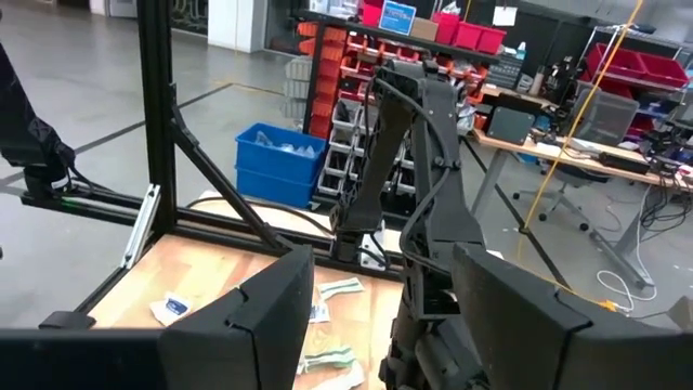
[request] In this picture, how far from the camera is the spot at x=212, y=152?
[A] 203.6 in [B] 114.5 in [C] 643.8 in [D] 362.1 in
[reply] [B] 114.5 in
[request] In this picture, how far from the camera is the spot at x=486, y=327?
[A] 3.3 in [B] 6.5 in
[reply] [A] 3.3 in
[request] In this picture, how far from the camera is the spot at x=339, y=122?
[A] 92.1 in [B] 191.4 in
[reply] [A] 92.1 in
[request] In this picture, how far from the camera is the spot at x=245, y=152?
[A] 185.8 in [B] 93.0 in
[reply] [B] 93.0 in
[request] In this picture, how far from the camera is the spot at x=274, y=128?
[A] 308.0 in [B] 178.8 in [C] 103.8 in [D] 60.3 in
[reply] [C] 103.8 in
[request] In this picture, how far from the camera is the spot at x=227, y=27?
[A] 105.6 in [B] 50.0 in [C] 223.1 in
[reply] [C] 223.1 in
